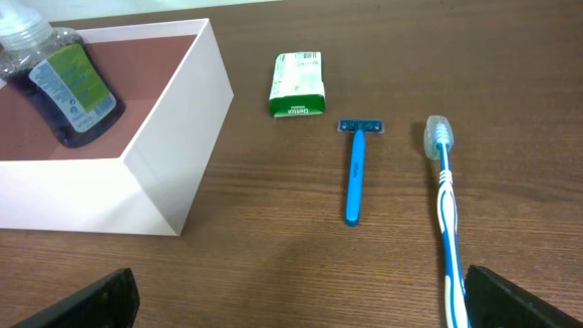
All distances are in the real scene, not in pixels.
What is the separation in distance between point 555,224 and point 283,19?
0.44 metres

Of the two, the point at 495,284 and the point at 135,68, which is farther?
the point at 135,68

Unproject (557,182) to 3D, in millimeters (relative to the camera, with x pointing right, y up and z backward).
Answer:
(208, -14, -251)

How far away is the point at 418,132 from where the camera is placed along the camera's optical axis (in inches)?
12.07

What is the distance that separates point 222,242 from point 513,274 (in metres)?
0.20

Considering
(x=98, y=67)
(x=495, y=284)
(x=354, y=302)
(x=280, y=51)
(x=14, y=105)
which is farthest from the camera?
(x=280, y=51)

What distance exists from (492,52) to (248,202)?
33.3cm

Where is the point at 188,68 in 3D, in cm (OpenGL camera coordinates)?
(-8.7, 8.0, -27.5)

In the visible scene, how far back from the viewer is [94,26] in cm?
61.3

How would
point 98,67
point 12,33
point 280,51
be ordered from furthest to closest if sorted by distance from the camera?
point 280,51, point 98,67, point 12,33

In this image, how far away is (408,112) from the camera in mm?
327

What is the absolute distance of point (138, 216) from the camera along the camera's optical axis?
0.801ft

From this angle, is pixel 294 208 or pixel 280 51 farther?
pixel 280 51

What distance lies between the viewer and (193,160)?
28.5cm

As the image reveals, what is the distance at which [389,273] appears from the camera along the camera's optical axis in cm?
22.1

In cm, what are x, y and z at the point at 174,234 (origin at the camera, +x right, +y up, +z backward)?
(-9.4, -5.6, -26.1)

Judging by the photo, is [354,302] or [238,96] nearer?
[354,302]

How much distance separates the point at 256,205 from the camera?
27.5cm

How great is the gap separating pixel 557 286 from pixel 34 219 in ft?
1.26

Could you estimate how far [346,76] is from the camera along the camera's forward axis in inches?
15.13

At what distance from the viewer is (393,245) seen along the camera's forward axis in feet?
0.77

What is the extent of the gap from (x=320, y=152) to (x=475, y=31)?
0.932 feet

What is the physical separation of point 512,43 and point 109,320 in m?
0.47
